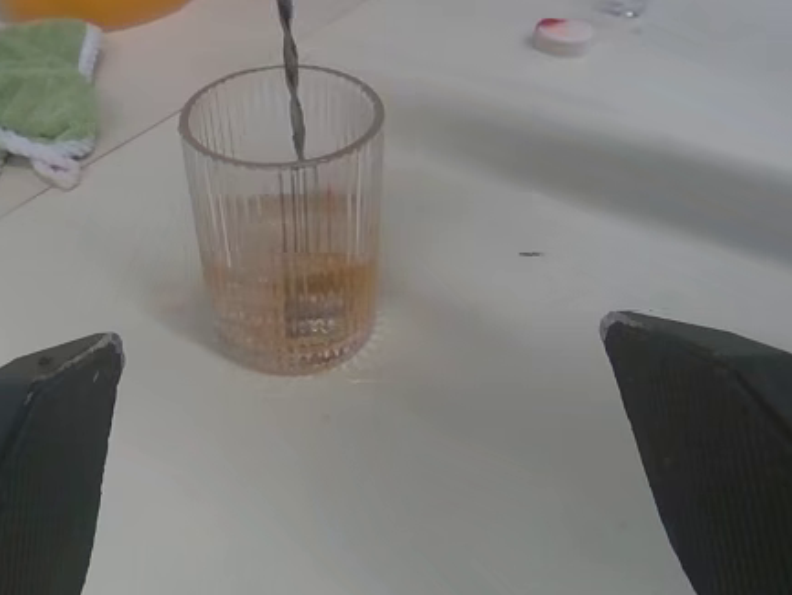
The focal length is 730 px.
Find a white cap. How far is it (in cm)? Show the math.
Pixel: (556, 35)
Edge pixels: (535, 34), (591, 40)
Span in pixels = √((591 − 535)² + (40 − 34)²) = 56 px
True span ≈ 3.4 cm
Distance = focal length × true span / span in pixels = 730 × 3.4 / 56 = 44.3 cm
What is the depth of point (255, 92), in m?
0.265
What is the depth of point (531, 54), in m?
0.457
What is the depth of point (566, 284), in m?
0.301
